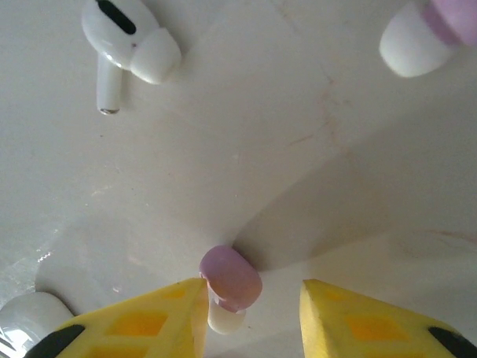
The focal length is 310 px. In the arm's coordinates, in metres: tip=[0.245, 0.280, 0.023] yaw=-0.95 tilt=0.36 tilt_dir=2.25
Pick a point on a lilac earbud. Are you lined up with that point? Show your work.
Lilac earbud: at (229, 282)
Going straight down, the gripper lands at: (255, 290)
Error right in the picture: about -0.008 m
Error up in the picture: about 0.003 m
Picture right, in the arm's axes = (cos(yaw), sin(yaw)) = (cos(-0.95), sin(-0.95)) = (0.582, -0.813)
Picture up, in the arm's axes = (-sin(yaw), cos(yaw)) = (0.813, 0.582)
Move = error right * picture right + error up * picture up = -0.008 * (0.582, -0.813) + 0.003 * (0.813, 0.582) = (-0.002, 0.008) m
New position = tip + move = (0.245, 0.280) + (-0.002, 0.008) = (0.243, 0.288) m
Distance to move = sqrt((-0.002)^2 + 0.008^2) = 0.008 m
Lined up (within 0.02 m)? 0.008 < 0.02, so yes
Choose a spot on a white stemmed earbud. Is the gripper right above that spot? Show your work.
White stemmed earbud: at (126, 45)
Going straight down, the gripper lands at: (255, 290)
Error right in the picture: about -0.029 m
Error up in the picture: about 0.069 m
Picture right, in the arm's axes = (cos(yaw), sin(yaw)) = (cos(-0.95), sin(-0.95)) = (0.582, -0.813)
Picture up, in the arm's axes = (-sin(yaw), cos(yaw)) = (0.813, 0.582)
Move = error right * picture right + error up * picture up = -0.029 * (0.582, -0.813) + 0.069 * (0.813, 0.582) = (0.039, 0.064) m
New position = tip + move = (0.245, 0.280) + (0.039, 0.064) = (0.284, 0.344) m
Distance to move = sqrt(0.039^2 + 0.064^2) = 0.075 m
Lined up (within 0.02 m)? 0.075 >= 0.02, so no
